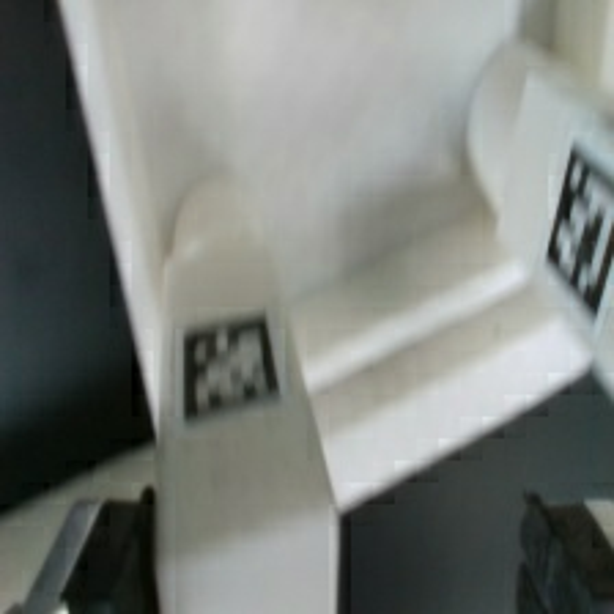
What's the distance to point [195, 31] from the camera position? Answer in cm. No need to be exact. Format: JSON
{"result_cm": 14}
Depth to point [39, 269], please. Answer in cm. No need to be exact. Format: JSON
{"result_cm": 15}
camera to point [67, 215] distance pls
Answer in cm. No need to be exact. Format: JSON
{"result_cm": 15}
How far does point [143, 382] lie from the point of view of this shot? Answer in cm. No need to be exact. Format: JSON
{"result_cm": 17}
Now determine: point [111, 176] or point [489, 467], which is farther from the camera? Format: JSON
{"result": "point [489, 467]"}
